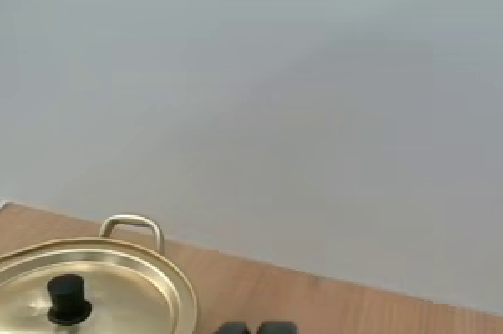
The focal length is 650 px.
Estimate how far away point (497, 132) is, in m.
0.508
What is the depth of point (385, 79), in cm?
51.1
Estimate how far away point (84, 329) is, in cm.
41.3
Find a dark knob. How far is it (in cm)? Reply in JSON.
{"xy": [71, 308], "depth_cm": 41.5}
